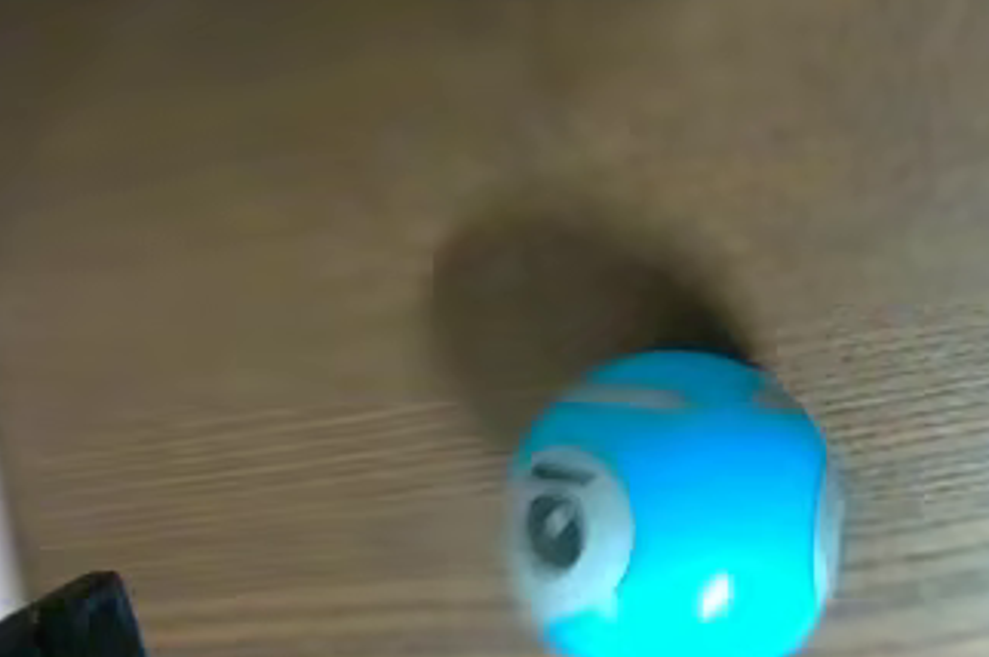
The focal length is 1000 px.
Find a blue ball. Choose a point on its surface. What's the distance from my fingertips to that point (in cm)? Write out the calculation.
Where the fingertips would meet: pixel (618, 629), depth ≈ 9.5 cm
Blue ball: pixel (674, 511), depth ≈ 15.2 cm
Forward = object depth − fingertip depth = 15.2 − 9.5 = 5.7 cm
Right of the fingertips ≈ 0.8 cm
Down from the fingertips ≈ 0.3 cm
Distance = √(forward² + right² + down²) = √(5.7² + 0.8² + 0.3²) = 5.8 cm
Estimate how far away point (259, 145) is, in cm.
21.2
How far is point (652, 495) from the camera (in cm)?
15.3
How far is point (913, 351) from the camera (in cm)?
20.0
